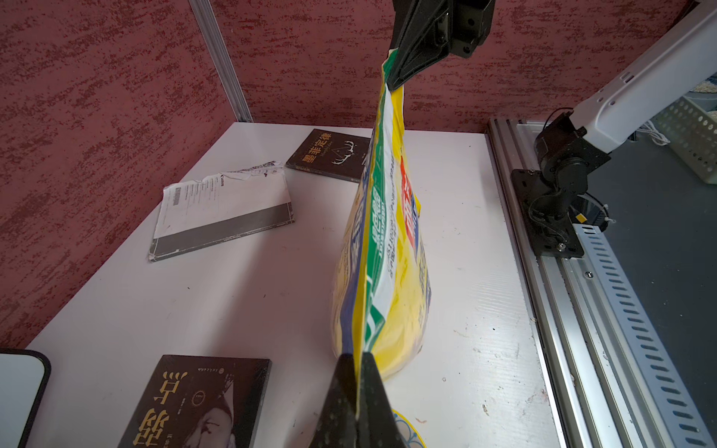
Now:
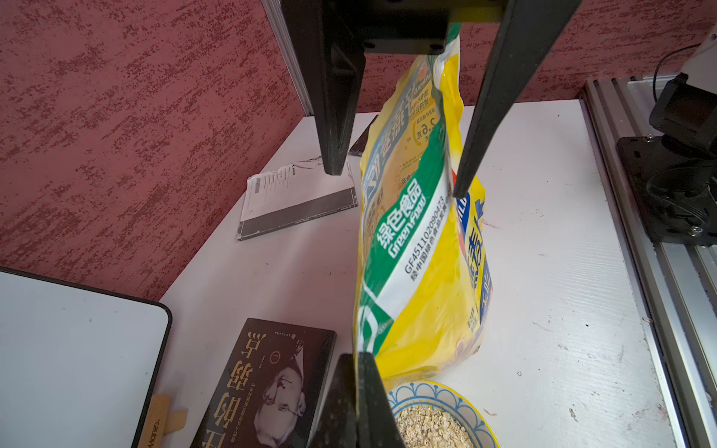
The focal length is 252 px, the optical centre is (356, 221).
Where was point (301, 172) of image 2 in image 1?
[231, 183]
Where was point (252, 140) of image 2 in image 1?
[170, 143]
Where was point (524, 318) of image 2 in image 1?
[447, 327]
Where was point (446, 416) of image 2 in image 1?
hidden
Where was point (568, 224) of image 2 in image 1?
[478, 241]
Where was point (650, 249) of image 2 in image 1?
[534, 262]
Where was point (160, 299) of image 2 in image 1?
[30, 343]
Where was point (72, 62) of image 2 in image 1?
out of view
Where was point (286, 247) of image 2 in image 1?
[213, 268]
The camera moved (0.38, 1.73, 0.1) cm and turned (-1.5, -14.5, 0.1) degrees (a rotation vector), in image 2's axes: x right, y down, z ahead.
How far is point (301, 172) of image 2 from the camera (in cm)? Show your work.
Match in image 1: (231, 183)
Lens distortion: small
With the camera's turn undone = (231, 183) rotated by (1.5, 14.5, -0.1) degrees = (303, 180)
Disparity in y = 180 - 172 = 8 px, too small to triangulate
Estimated depth ≈ 59.4 cm
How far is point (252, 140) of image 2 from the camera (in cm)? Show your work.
Match in image 1: (170, 143)
Lens distortion: small
With the camera's turn undone = (170, 143) rotated by (1.5, 14.5, -0.1) degrees = (253, 147)
Disparity in y = 147 - 140 = 7 px, too small to triangulate
Estimated depth ≈ 66.4 cm
